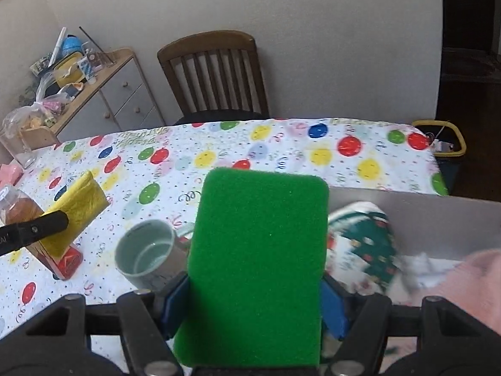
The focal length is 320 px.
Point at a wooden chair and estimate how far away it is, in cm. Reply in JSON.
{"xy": [215, 77], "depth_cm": 125.6}
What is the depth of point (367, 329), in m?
0.074
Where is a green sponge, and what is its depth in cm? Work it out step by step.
Position in the image: (258, 272)
Edges: (188, 266), (322, 275)
Size in pixels = √((322 − 188)² + (275 − 266)²) = 134 px
Real size ≈ 5.8 cm
Depth = focal length × real size ÷ size in pixels = 320 × 5.8 ÷ 134 = 13.9 cm
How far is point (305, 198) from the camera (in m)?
0.143
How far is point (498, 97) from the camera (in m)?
1.677
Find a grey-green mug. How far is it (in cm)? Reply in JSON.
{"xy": [145, 255], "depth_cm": 42.5}
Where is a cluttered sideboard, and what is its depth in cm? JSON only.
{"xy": [93, 85], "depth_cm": 105.0}
